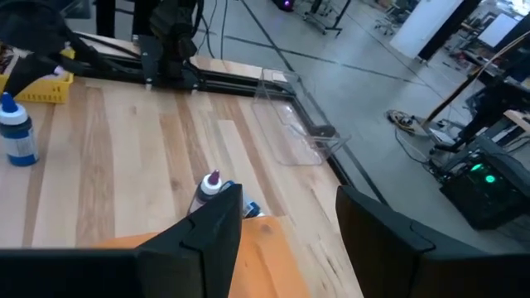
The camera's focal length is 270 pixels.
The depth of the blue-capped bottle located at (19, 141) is 35.7cm.
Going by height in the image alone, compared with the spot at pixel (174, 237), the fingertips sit higher.
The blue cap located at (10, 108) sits 33.3cm from the camera.
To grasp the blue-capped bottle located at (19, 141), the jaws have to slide left.
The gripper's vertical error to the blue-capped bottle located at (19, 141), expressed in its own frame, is 5.9cm down.
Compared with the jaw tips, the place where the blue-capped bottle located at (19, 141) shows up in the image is higher.
